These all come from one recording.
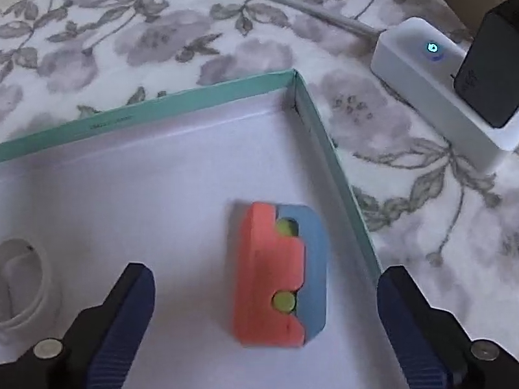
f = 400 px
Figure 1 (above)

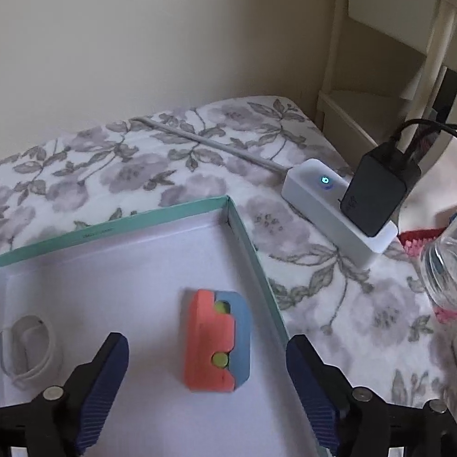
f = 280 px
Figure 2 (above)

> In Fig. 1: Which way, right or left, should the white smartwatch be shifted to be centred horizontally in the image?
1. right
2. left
1
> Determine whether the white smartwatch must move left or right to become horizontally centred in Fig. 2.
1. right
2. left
1
